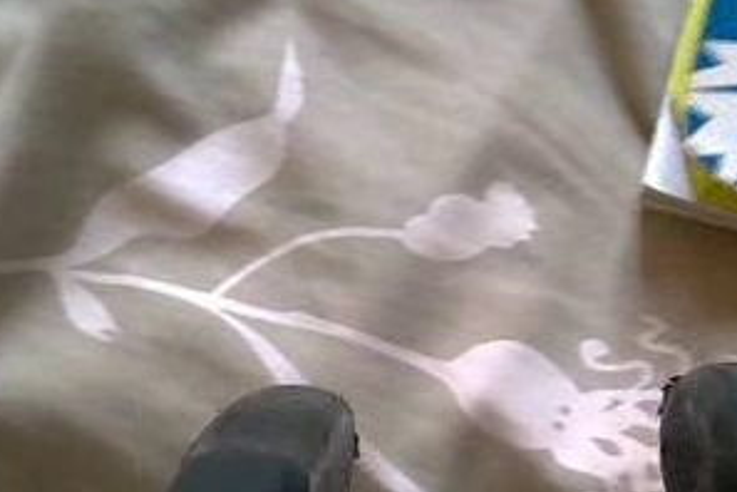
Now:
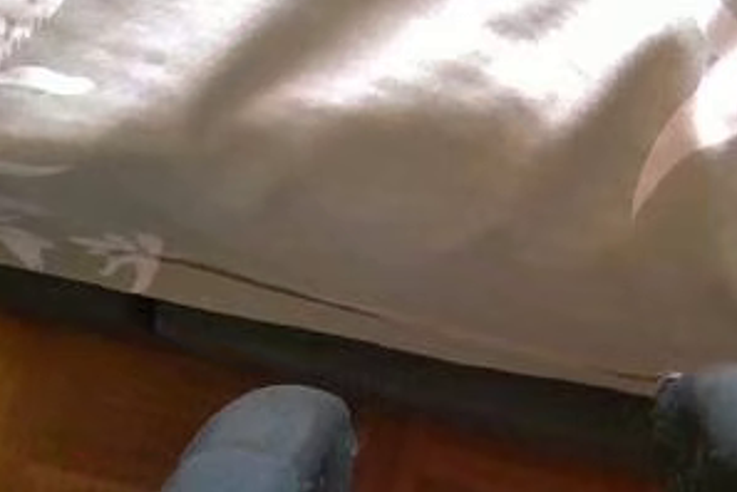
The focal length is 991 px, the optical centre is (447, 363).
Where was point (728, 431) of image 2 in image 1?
on the gripper
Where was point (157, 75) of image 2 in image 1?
out of view
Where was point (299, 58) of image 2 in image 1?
out of view
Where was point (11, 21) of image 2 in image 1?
out of view
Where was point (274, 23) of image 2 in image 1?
out of view
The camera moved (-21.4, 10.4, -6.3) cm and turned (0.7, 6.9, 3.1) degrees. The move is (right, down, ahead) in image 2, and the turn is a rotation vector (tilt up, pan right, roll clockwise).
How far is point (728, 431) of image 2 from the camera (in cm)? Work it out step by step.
Same point in image 1: it moves with the camera, so can't triangulate
Depth ≈ 8.4 cm
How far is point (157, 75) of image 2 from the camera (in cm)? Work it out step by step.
Same point in image 1: out of view, so can't triangulate
Depth ≈ 27.1 cm
